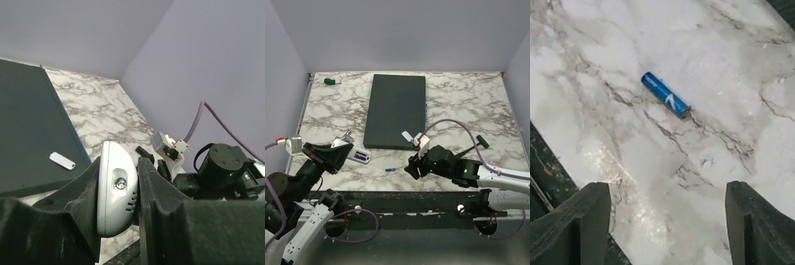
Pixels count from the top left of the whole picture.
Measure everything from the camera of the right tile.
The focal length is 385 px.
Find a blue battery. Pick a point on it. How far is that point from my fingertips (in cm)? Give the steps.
Where the fingertips would meet: pixel (667, 190), depth ≈ 14.9 cm
Blue battery: pixel (665, 94), depth ≈ 28.0 cm
Ahead = object depth - fingertip depth = 28.0 - 14.9 = 13.1 cm
Right of the fingertips ≈ -0.7 cm
Down from the fingertips ≈ -5.3 cm
Straight-line distance = √(ahead² + right² + down²) = √(13.1² + (-0.7)² + (-5.3)²) = 14.1 cm
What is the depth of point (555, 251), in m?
0.087
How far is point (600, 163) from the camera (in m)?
0.290
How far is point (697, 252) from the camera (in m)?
0.265
